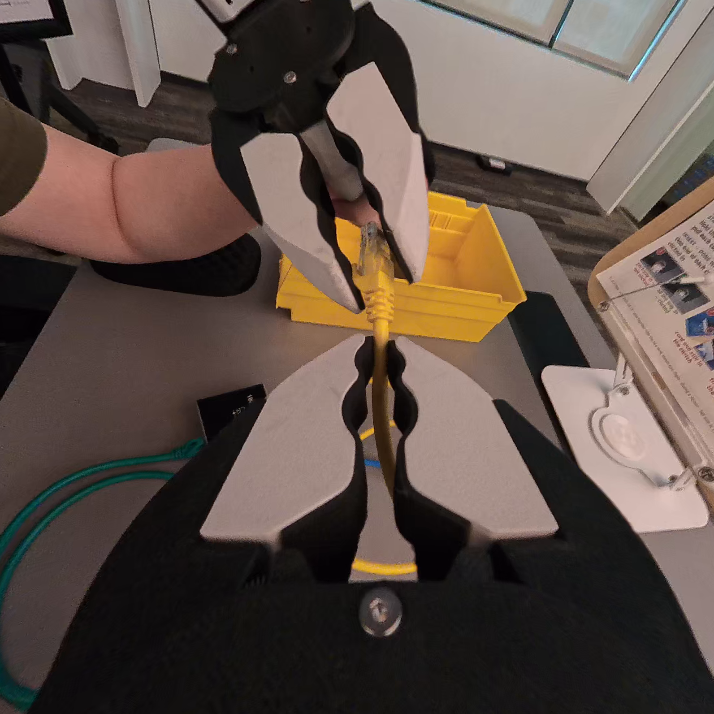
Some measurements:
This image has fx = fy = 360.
Query: Give the depth of point 98,561 relative to the camera.
Result: approximately 285 millimetres
Query: From this vantage point, how far off is point 712,77?
Result: approximately 2151 millimetres
Query: Relative to the camera, is point 420,448 farther off than point 267,200?
Result: no
Query: Can you estimate how far point 98,561 is from point 705,131?
Result: approximately 3919 millimetres
Query: distance camera point 684,605
Result: approximately 343 millimetres
